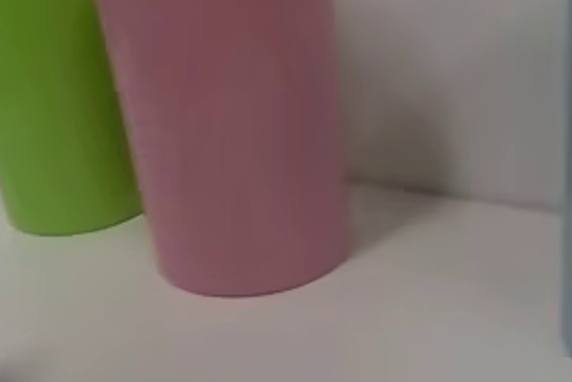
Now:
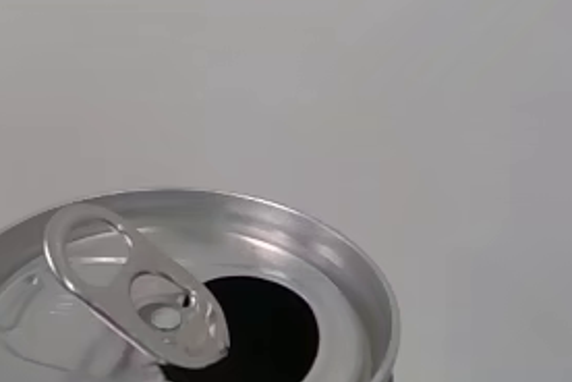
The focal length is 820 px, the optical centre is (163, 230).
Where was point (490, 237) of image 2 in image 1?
out of view
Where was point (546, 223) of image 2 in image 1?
out of view
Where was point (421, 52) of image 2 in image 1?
out of view
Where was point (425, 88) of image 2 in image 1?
out of view
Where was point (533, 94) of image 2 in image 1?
out of view
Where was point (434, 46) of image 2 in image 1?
out of view
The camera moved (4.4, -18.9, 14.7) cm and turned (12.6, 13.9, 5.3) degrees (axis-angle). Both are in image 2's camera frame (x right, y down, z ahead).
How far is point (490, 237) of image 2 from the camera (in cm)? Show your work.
Match in image 1: out of view, so can't triangulate
Depth by eye: about 37.2 cm
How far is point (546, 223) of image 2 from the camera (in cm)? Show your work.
Match in image 1: out of view, so can't triangulate
Depth by eye: about 36.0 cm
